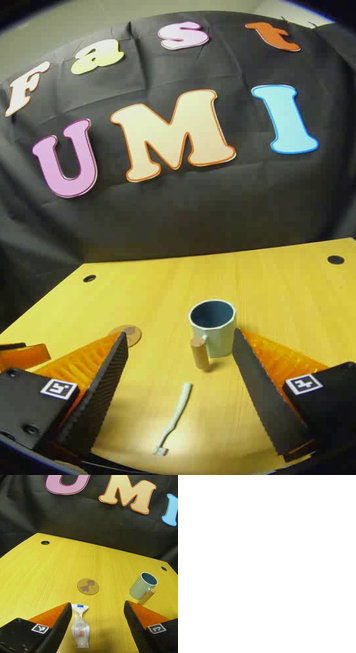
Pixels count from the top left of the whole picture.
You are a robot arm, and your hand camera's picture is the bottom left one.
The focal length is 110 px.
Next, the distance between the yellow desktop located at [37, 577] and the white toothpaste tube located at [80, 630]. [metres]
0.261 metres
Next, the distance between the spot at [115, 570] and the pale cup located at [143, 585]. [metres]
0.214 metres
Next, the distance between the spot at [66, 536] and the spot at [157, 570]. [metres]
0.682 metres
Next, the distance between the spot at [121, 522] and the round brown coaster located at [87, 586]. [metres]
0.499 metres
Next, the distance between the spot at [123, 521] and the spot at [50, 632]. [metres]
0.693 metres
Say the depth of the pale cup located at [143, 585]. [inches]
12.2 inches
